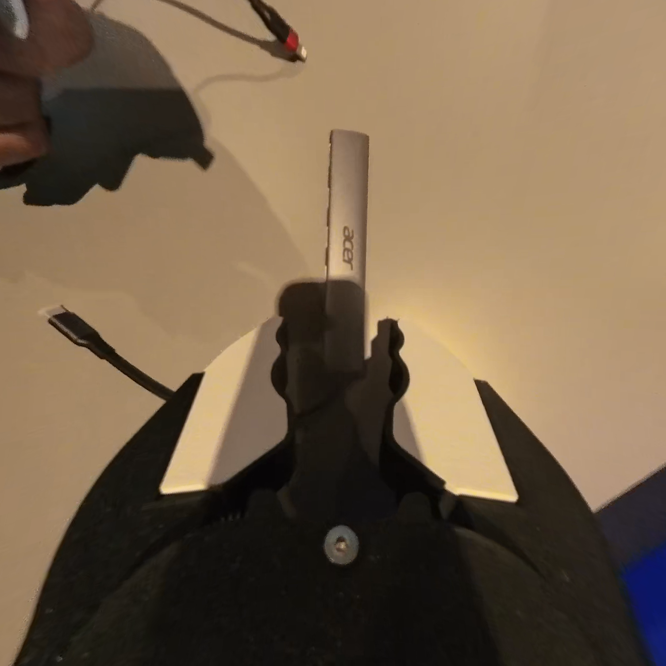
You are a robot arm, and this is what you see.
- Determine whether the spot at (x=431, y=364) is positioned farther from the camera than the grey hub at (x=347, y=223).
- no
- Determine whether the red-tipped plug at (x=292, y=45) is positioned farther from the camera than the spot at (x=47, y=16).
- yes
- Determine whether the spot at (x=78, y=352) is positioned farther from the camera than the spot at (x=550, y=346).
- yes
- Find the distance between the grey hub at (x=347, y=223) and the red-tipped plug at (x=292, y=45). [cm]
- approx. 10.1 cm
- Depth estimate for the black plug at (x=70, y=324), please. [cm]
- approx. 17.4 cm
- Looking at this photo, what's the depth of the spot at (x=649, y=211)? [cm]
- approx. 14.8 cm
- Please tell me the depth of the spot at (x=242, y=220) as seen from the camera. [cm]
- approx. 17.1 cm
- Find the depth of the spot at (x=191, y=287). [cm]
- approx. 17.1 cm
